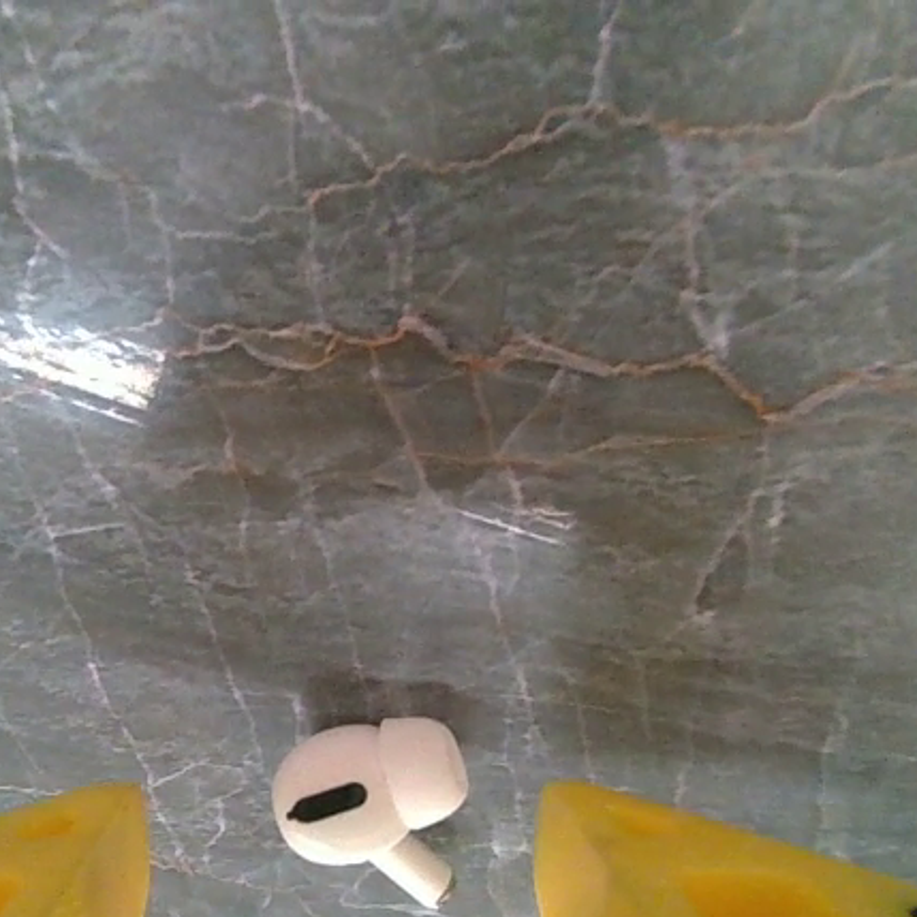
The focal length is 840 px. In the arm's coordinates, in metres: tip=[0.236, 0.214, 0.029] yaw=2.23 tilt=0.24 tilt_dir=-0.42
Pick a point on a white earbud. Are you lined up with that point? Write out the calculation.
White earbud: pixel (360, 785)
Spot straight below the gripper: (342, 814)
Offset right in the picture ≈ 0.000 m
Offset up in the picture ≈ 0.002 m
Picture right, in the arm's axes = (cos(yaw), sin(yaw)) = (cos(2.23), sin(2.23)) = (-0.612, 0.790)
Picture up, in the arm's axes = (-sin(yaw), cos(yaw)) = (-0.790, -0.612)
Move = offset right × picture right + offset up × picture up = 0.000 × (-0.612, 0.790) + 0.002 × (-0.790, -0.612) = (-0.002, -0.001) m
New position = tip + move = (0.236, 0.214) + (-0.002, -0.001) = (0.234, 0.213) m
Distance to move = √((-0.002)² + (-0.001)²) = 0.002 m
Lined up (within 0.02 m)? 0.002 < 0.02, so yes
